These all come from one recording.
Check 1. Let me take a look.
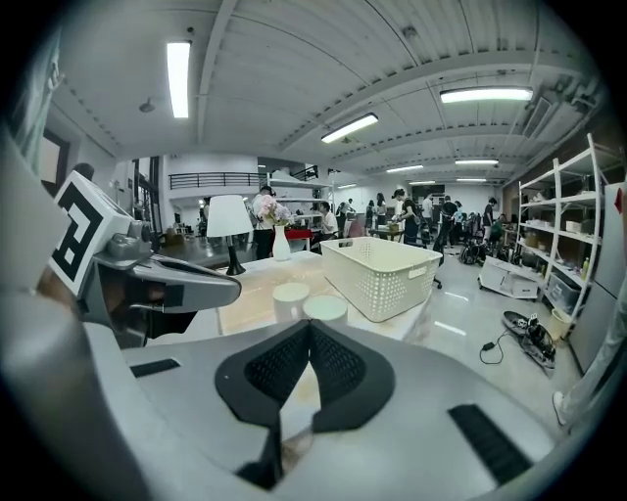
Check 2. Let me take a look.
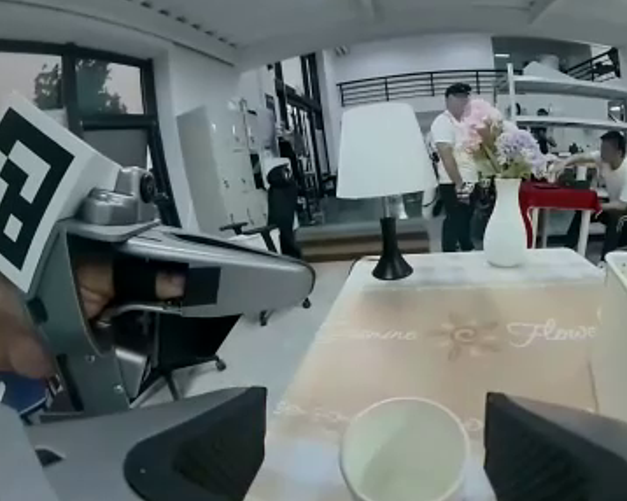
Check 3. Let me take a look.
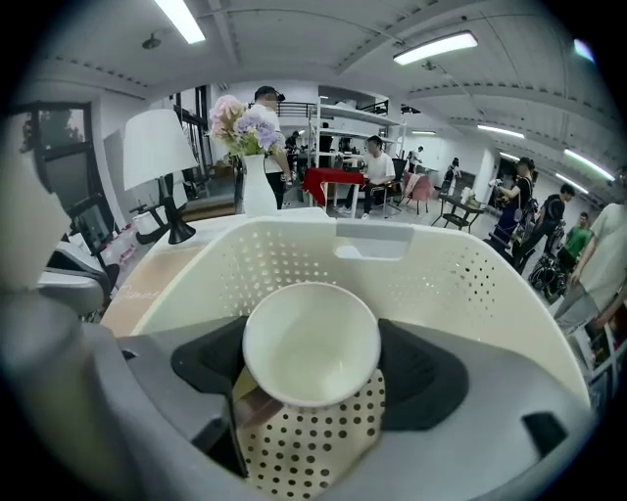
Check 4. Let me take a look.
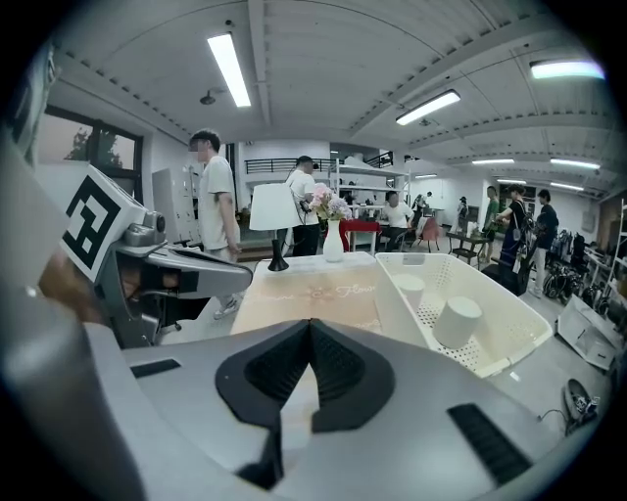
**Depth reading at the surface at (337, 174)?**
Estimated at 276.1 centimetres.

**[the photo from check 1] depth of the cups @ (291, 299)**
The cups @ (291, 299) sits about 28.4 centimetres away.

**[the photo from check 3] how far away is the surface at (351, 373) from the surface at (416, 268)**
Somewhere around 12.0 centimetres.

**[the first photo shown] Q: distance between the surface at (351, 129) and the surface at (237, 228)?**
About 266.3 centimetres, straight-line.

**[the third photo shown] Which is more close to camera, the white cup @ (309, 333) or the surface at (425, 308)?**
The white cup @ (309, 333), I think.

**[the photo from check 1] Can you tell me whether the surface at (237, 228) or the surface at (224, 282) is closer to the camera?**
It's the surface at (224, 282).

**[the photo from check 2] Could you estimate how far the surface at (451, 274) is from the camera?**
It's 52.6 centimetres away.

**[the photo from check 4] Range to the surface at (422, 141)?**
Its depth is about 275.2 centimetres.

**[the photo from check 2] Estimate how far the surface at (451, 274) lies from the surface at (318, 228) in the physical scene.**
Around 325.2 centimetres, point to point.

